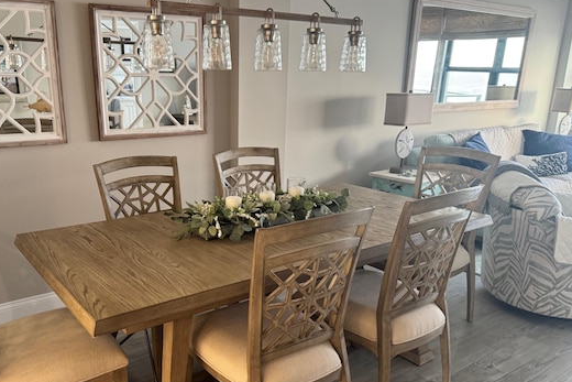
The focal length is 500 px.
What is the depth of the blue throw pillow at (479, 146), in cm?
460.0
